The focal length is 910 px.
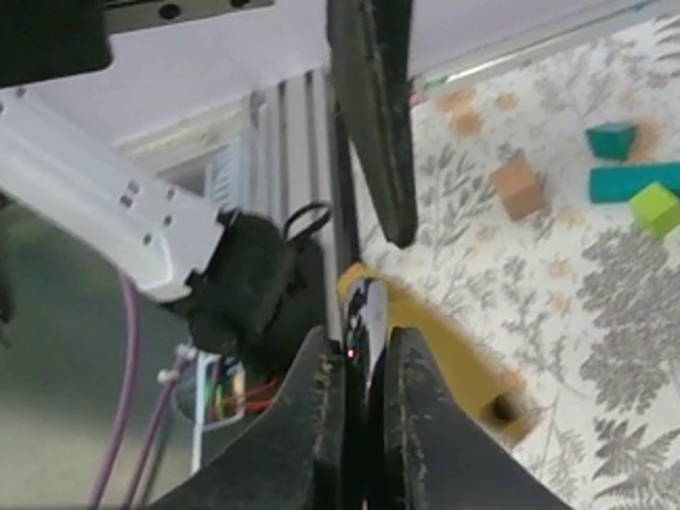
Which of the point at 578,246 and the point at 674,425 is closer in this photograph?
the point at 674,425

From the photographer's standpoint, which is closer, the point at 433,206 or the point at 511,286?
the point at 511,286

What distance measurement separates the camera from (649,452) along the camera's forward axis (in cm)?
55.6

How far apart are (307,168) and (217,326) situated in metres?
0.250

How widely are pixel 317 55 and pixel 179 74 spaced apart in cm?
13.8

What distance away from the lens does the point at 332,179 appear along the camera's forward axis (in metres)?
0.804

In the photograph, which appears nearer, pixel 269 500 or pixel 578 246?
pixel 269 500

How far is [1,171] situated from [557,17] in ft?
1.758

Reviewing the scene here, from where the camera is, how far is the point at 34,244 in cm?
94.3

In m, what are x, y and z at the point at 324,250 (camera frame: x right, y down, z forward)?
(-0.012, -0.004, 0.762)

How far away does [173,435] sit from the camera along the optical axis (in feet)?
2.386

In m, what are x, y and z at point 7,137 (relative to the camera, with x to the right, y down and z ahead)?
(-0.191, -0.068, 0.527)

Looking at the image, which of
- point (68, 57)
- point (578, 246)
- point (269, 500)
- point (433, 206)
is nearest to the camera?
point (269, 500)

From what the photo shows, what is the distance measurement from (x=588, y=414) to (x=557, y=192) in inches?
7.30

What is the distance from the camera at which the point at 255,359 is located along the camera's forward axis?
2.220 ft

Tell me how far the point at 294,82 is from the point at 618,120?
335 millimetres

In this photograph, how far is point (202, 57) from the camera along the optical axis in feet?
2.894

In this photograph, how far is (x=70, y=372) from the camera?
81.7 centimetres

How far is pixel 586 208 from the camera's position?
673 millimetres

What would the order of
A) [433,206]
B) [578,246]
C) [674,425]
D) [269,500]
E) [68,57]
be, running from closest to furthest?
[269,500], [68,57], [674,425], [578,246], [433,206]

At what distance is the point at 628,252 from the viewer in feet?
2.090

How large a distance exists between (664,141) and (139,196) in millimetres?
386

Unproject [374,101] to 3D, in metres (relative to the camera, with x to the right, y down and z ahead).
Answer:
(0.008, -0.036, 0.210)
